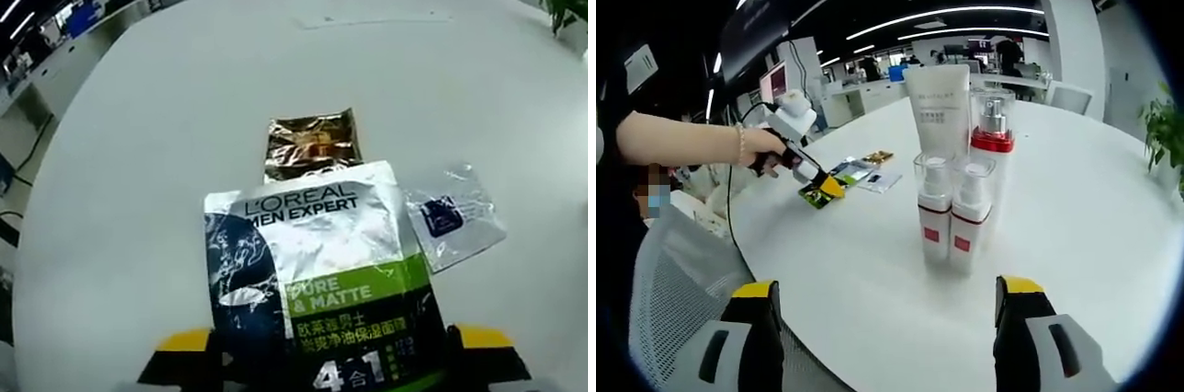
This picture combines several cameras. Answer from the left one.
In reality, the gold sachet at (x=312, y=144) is 6 centimeters wide.
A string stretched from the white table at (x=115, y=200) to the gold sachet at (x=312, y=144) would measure 17 centimeters.
